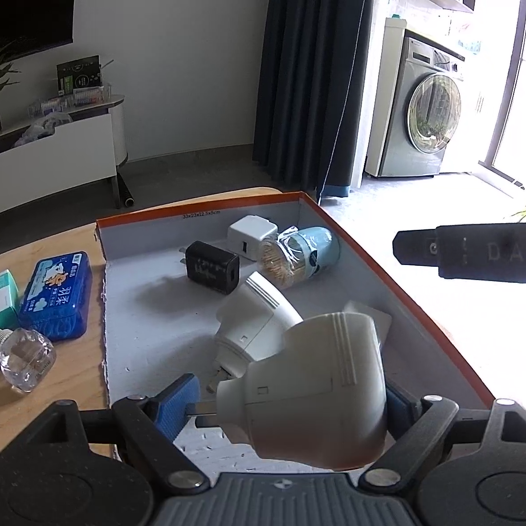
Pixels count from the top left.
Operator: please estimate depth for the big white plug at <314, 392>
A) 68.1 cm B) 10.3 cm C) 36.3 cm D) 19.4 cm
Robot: B
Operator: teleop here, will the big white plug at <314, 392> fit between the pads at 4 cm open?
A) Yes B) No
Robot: B
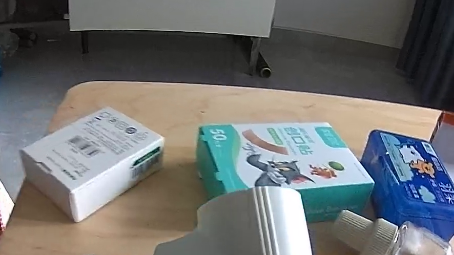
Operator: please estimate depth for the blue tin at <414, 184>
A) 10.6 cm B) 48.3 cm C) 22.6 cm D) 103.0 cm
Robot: C
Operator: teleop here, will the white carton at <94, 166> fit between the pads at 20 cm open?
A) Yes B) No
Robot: A
